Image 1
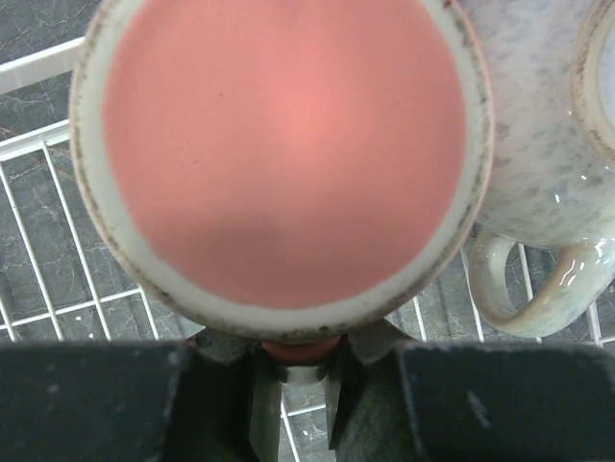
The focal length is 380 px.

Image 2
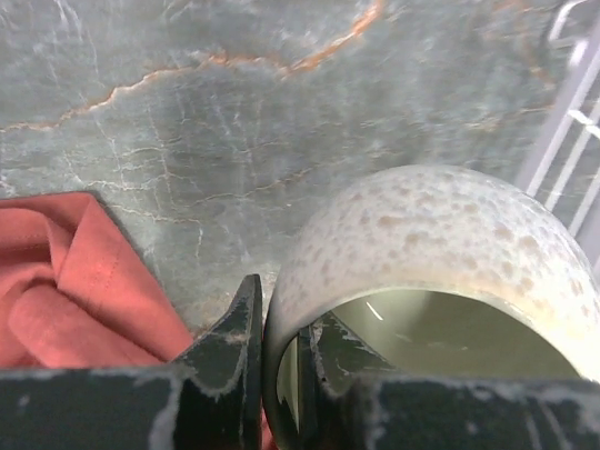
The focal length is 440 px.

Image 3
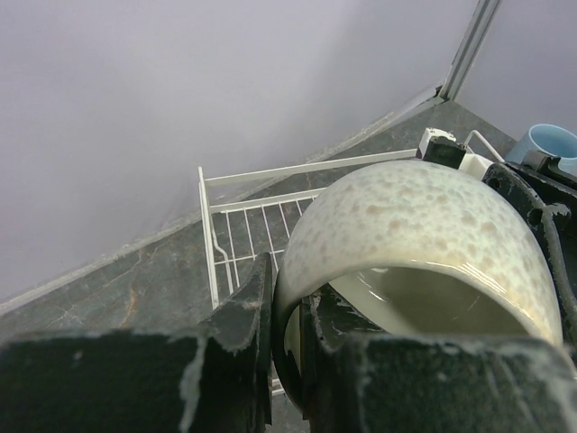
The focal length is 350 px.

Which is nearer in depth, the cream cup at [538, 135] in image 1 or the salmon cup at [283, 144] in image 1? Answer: The salmon cup is nearer.
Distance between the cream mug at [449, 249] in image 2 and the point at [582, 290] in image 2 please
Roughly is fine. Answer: roughly 3cm
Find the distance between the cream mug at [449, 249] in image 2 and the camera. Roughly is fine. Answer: Approximately 9cm.
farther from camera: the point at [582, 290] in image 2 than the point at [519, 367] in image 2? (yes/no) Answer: no
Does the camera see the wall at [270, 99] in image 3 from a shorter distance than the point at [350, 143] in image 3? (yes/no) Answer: yes
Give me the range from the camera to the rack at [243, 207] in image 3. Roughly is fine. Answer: 56cm, roughly.
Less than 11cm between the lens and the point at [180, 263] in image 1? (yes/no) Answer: yes
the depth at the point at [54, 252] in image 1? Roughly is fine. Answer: It's 24cm away.
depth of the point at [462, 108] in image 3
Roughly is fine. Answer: The depth is 78cm.
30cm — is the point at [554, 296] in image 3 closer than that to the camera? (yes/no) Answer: yes
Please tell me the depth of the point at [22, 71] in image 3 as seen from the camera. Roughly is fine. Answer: About 30cm from the camera.
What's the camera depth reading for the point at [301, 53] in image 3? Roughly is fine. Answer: 46cm.
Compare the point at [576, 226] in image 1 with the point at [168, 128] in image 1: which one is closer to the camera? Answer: Pretty sure it's the point at [168, 128] in image 1.
